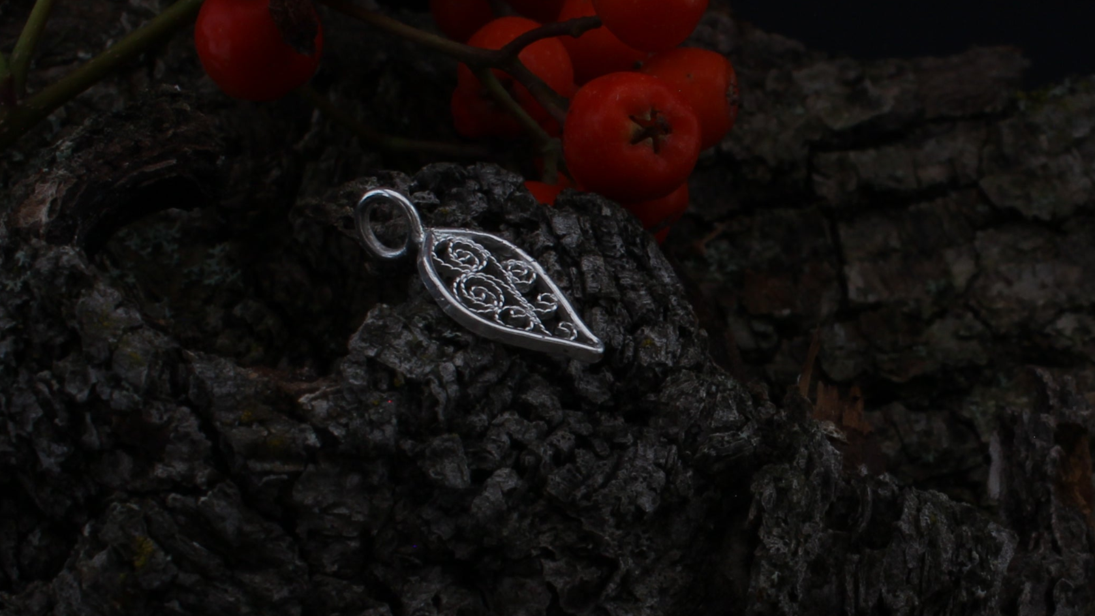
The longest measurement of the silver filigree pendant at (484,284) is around two centimetres.
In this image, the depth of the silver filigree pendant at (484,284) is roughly thirteen centimetres.
